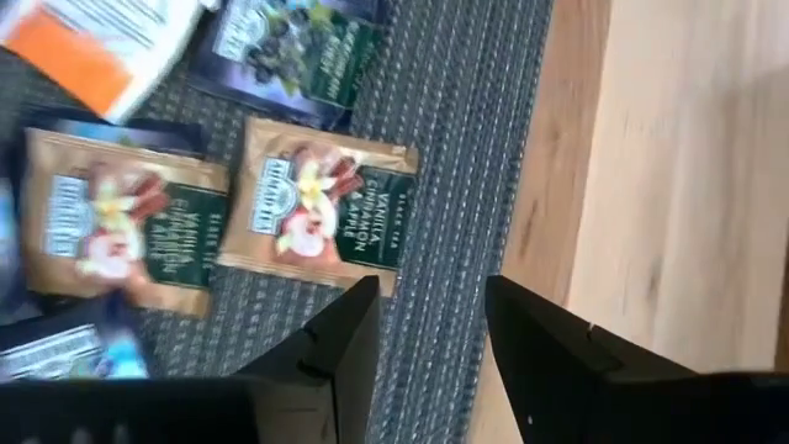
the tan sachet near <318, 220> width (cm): 7.6
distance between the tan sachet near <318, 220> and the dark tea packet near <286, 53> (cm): 7.8
